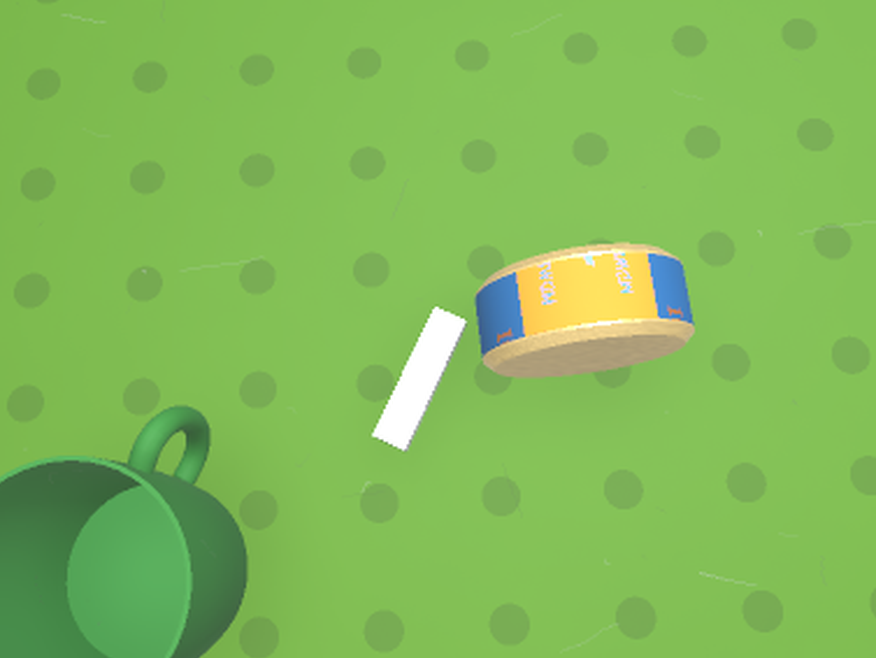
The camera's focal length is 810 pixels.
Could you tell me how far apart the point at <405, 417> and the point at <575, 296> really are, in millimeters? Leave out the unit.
105
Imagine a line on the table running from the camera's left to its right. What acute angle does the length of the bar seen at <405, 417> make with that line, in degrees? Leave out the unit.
65
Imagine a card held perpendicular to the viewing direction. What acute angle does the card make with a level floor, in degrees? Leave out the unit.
13
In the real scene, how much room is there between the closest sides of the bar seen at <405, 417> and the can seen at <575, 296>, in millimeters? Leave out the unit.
14
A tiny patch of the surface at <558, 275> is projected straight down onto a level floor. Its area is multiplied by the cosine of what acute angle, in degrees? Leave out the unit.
17
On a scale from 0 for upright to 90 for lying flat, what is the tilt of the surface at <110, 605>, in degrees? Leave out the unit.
90
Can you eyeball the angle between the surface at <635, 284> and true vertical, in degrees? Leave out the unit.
70
